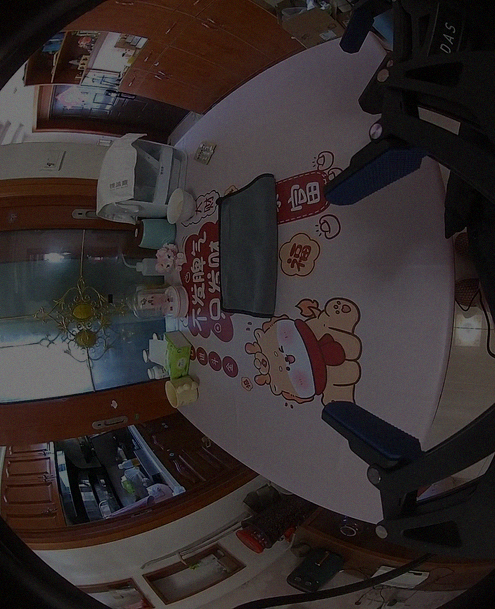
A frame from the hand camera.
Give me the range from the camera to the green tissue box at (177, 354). Approx. 27.5 inches
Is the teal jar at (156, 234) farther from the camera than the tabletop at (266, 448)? Yes
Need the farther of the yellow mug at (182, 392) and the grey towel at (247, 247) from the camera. The yellow mug
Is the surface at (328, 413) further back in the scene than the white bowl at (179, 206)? No
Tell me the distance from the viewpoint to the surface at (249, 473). Approx. 49.8 inches
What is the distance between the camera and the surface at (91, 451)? Approx. 61.0 inches
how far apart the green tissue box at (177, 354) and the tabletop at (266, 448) Approx. 15.4 inches
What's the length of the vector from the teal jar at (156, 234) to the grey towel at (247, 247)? Approx. 16.1 inches
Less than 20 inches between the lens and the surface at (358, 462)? Yes
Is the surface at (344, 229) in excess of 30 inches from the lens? No
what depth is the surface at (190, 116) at Approx. 85.9 inches
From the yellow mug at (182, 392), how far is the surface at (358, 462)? Approx. 21.1 inches
